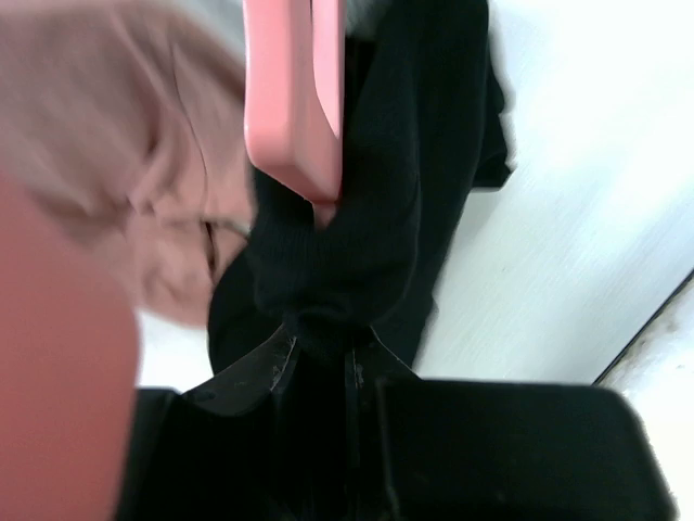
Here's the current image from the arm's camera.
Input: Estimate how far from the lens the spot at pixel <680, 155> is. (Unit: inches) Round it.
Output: 14 in or so.
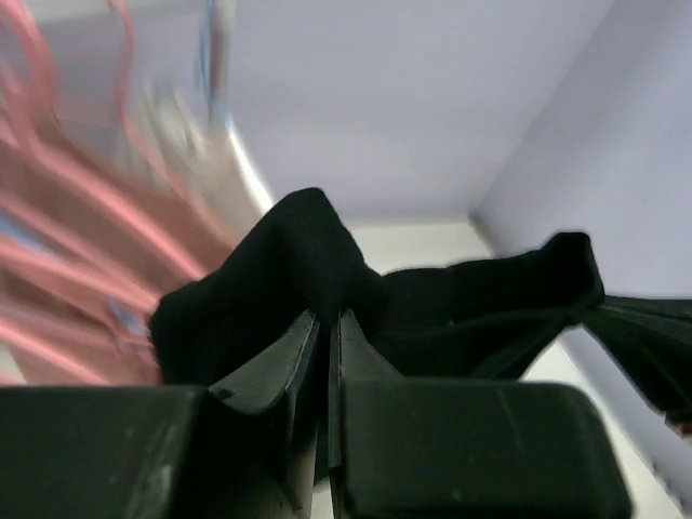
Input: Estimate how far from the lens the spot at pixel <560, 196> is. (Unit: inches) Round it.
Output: 35 in or so.
